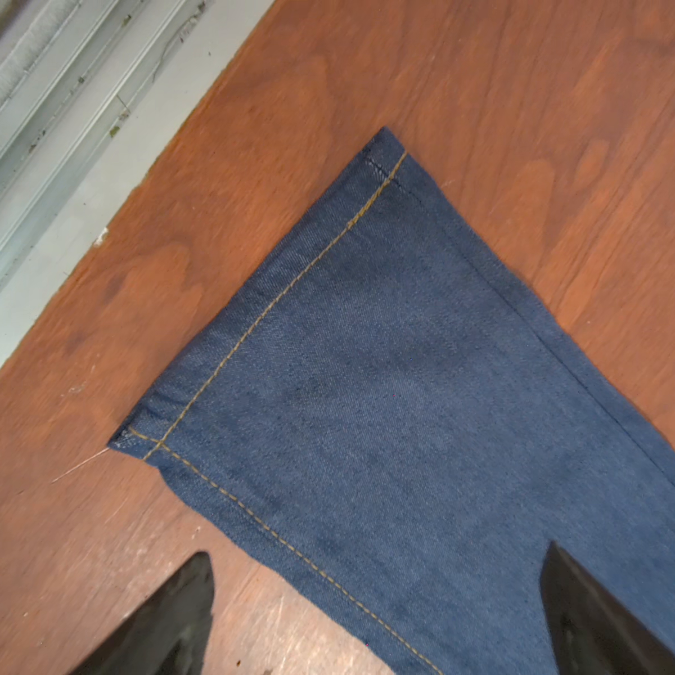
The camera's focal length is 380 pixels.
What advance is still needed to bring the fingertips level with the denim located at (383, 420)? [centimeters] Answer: About 7.8 cm.
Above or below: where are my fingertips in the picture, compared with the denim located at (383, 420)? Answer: Below.
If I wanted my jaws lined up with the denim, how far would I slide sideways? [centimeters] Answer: Right 0.3 cm.
